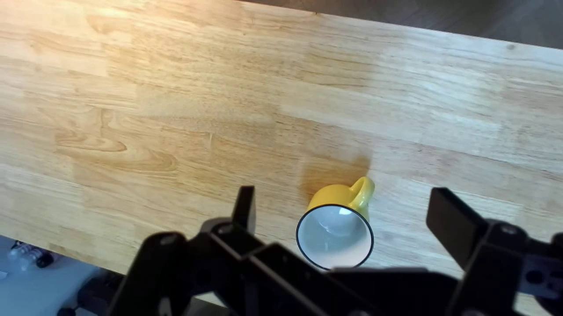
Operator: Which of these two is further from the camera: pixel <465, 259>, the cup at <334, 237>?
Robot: cup at <334, 237>
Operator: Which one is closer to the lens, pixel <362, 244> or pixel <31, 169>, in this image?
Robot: pixel <362, 244>
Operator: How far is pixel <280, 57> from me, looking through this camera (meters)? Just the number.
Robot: 0.437
